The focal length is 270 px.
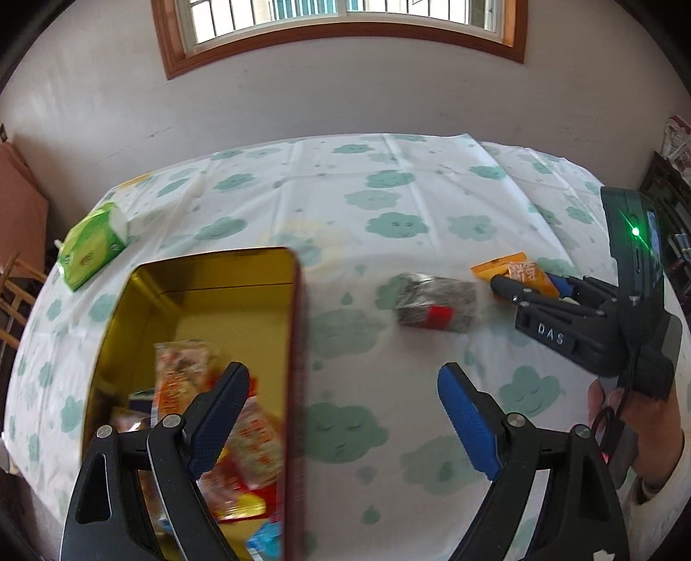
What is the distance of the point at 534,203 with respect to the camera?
31.1 centimetres

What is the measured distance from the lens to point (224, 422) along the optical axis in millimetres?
80

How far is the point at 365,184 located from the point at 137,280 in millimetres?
297

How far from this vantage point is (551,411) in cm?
15.3

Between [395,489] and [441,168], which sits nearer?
[395,489]

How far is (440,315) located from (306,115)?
3.553 ft

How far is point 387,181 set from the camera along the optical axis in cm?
33.5

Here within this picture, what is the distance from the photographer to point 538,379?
0.561 ft

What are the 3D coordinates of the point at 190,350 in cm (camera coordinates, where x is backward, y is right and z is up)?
(-17.5, -11.6, -4.3)

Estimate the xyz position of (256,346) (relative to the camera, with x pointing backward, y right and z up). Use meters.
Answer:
(-0.207, -0.072, -0.044)

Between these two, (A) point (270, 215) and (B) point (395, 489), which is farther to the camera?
(A) point (270, 215)

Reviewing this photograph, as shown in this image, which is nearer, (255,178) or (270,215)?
(270,215)

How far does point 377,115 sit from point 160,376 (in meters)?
1.156

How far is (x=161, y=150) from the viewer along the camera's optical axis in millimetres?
953

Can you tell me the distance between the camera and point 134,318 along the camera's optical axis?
0.200 m

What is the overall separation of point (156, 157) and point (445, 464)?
155.3 cm

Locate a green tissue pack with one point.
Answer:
(93,246)

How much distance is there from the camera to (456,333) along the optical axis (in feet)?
0.667
